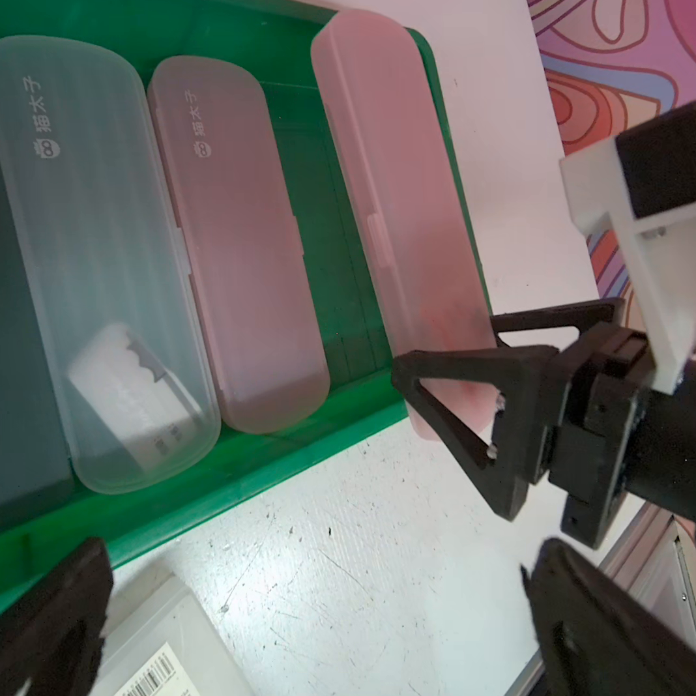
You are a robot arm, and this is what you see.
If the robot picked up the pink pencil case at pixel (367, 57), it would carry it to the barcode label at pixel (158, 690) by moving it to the left in the frame.
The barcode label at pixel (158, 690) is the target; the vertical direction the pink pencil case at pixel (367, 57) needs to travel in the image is down.
